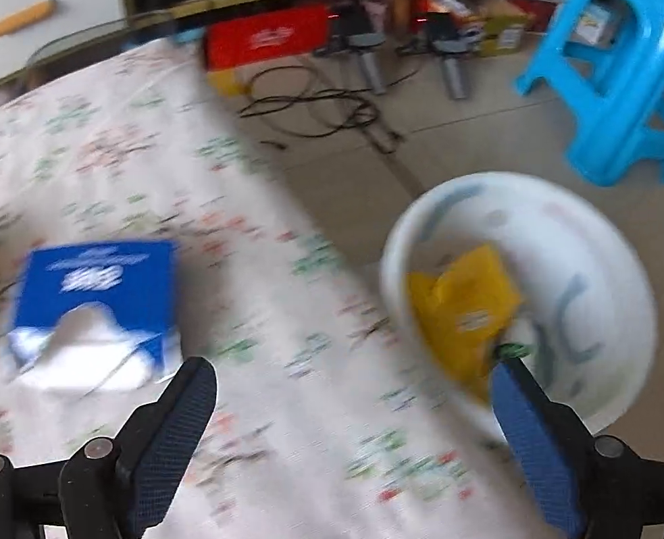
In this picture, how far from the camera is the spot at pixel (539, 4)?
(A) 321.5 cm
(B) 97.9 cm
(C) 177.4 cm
(B) 97.9 cm
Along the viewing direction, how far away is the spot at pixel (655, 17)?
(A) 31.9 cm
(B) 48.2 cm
(B) 48.2 cm
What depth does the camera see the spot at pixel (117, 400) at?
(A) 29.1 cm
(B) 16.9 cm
(B) 16.9 cm
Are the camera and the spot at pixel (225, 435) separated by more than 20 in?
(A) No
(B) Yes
(A) No
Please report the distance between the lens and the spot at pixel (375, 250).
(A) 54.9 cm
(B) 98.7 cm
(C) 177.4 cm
(A) 54.9 cm
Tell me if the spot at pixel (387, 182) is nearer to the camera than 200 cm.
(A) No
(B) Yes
(B) Yes
